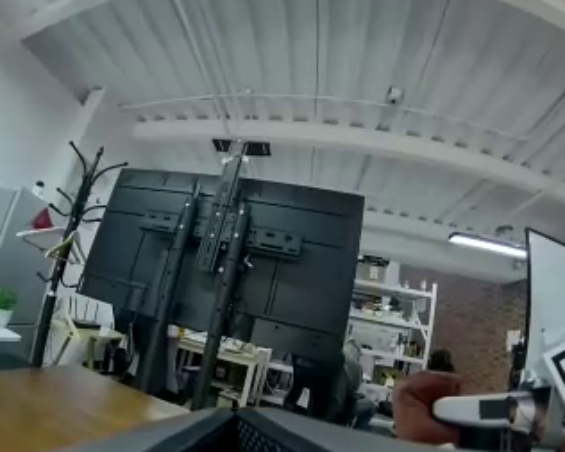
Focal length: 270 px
Query: camera to the point at <249, 109> distance pls
I need it in feet. Answer in JSON.
Result: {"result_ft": 8.2}
Query: For the log: distance between the point at <444, 158> and the point at <353, 136> (feet)? Answer in JSON.
Result: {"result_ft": 2.7}
Query: For this image, is the camera closer to the point at <227, 377> or not, when compared with the point at <362, 143>? Answer in JSON.
Result: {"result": false}
Query: Which of the point at <142, 34> and the point at <444, 158> is the camera farther from? Answer in JSON.
Result: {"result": "point at <444, 158>"}
